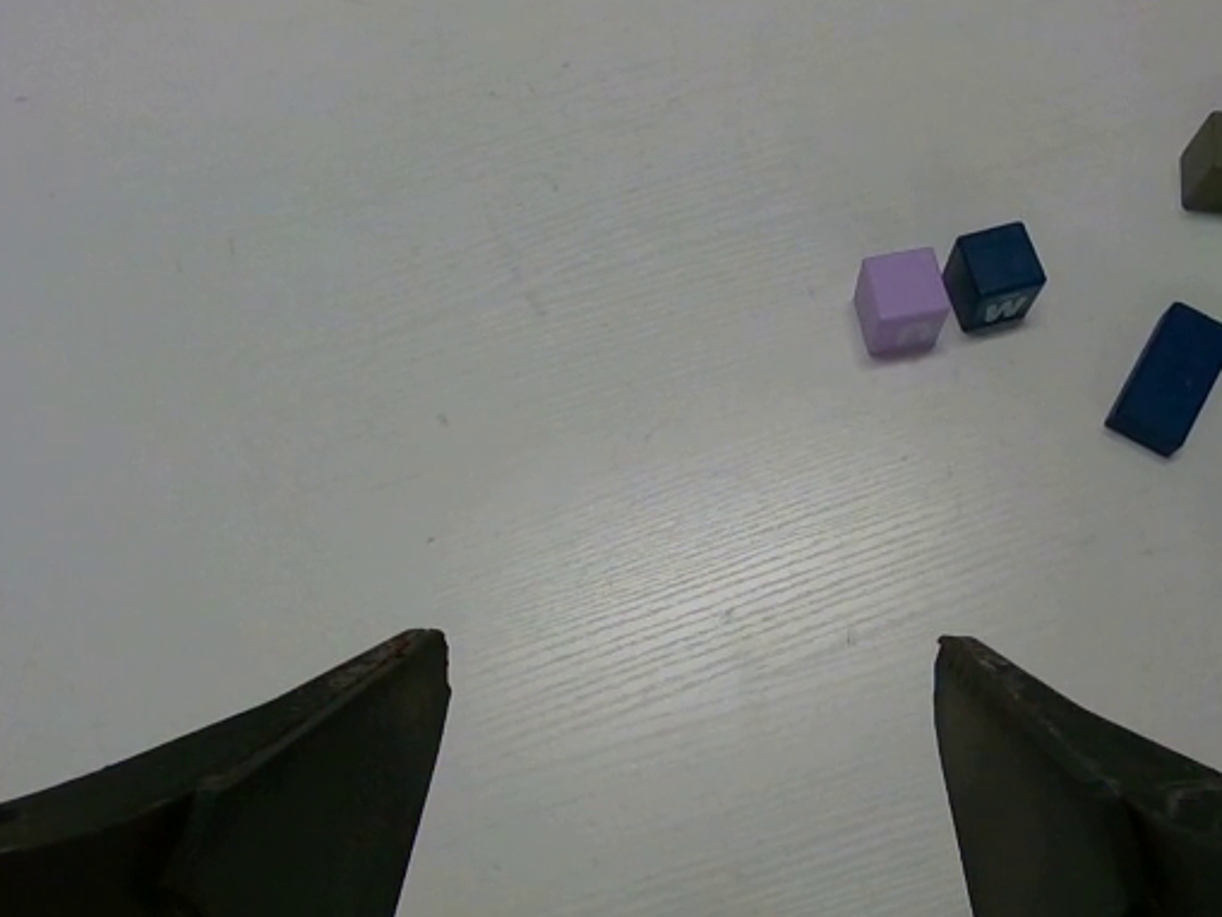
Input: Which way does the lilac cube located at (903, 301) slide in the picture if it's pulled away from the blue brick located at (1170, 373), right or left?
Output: left
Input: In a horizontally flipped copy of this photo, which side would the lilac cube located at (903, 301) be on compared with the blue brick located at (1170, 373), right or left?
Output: right
